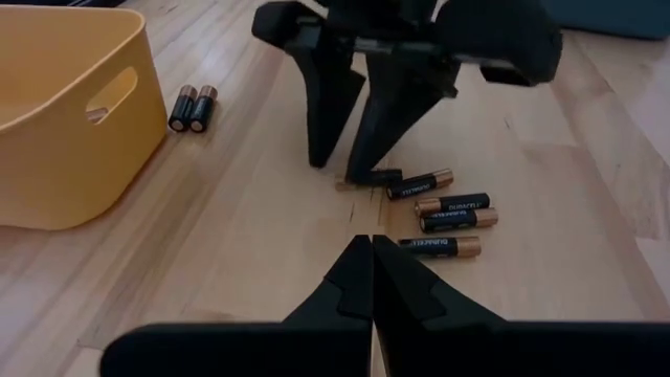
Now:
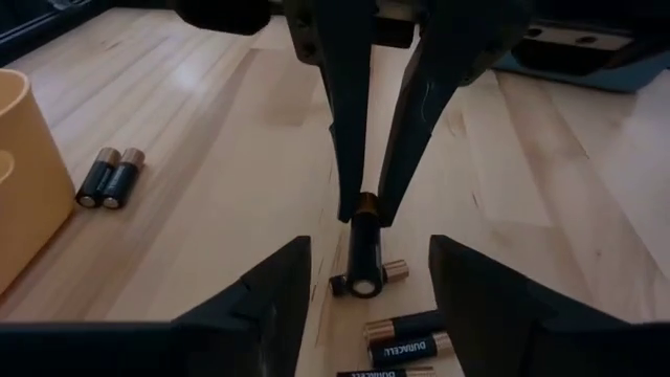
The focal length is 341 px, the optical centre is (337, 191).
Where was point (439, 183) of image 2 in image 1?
[475, 114]
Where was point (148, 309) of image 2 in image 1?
[239, 201]
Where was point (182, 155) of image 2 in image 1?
[247, 94]
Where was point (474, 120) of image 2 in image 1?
hidden
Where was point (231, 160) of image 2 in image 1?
[290, 98]
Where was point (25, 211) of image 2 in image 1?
[140, 123]
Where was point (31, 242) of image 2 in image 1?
[142, 151]
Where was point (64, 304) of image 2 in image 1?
[172, 197]
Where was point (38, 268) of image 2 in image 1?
[146, 174]
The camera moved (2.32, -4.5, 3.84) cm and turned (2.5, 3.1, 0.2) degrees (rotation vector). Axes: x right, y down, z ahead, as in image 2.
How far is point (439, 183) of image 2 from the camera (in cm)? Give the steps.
In image 1: (475, 114)
Lens distortion: small
With the camera's turn undone = (475, 114) rotated by (-2.5, -3.1, -0.2) degrees = (453, 130)
Shift in y = 130 - 183 = -53 px
Pixels from centre = 130 - 191 = -61 px
Depth = (focal length · move down - pixels from centre · move ahead) / shift = (341 · (-4.5) - (-61) · 3.84) / (-53) = (-1534.5 - (-234.24)) / (-53) = -1300.26 / (-53) = 24.5 cm
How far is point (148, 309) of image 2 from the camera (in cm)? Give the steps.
In image 1: (239, 201)
Lens distortion: small
With the camera's turn undone = (239, 201) rotated by (-2.5, -3.1, -0.2) degrees = (219, 217)
Shift in y = 217 - 309 = -92 px
Pixels from centre = 217 - 191 = 26 px
Depth = (focal length · move down - pixels from centre · move ahead) / shift = (341 · (-4.5) - 26 · 3.84) / (-92) = (-1534.5 - 99.84) / (-92) = -1634.34 / (-92) = 17.8 cm
